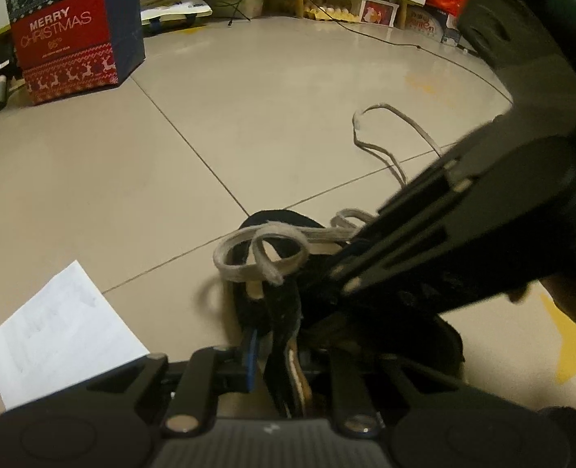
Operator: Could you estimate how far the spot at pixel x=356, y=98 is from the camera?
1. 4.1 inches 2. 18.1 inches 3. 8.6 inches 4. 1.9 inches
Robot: 2
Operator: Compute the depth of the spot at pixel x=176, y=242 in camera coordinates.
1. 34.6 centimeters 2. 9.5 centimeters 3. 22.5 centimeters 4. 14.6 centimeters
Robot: 3
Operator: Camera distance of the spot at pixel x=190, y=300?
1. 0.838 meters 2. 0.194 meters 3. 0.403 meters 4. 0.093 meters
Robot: 2
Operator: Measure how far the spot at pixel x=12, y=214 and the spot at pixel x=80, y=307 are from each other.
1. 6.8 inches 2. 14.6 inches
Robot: 1
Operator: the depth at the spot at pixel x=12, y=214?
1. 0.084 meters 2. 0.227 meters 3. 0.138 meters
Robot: 2
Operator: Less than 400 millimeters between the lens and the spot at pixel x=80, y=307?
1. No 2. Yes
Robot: 2
